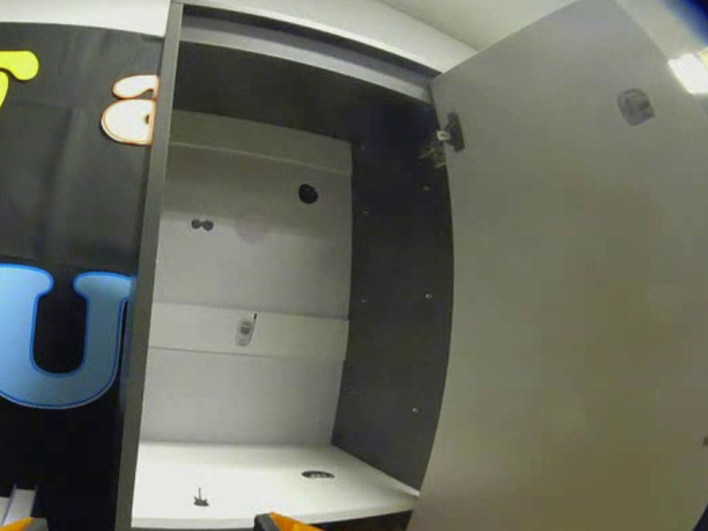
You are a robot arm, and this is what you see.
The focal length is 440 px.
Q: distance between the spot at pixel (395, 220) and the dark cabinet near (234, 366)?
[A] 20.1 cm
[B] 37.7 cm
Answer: B
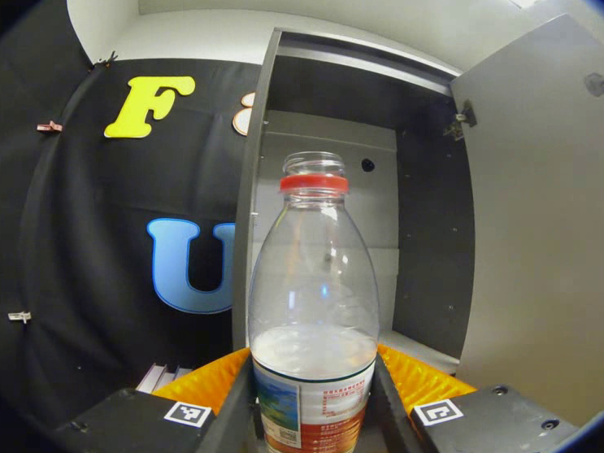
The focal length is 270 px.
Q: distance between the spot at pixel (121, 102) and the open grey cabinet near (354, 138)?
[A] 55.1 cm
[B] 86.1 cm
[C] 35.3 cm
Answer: B
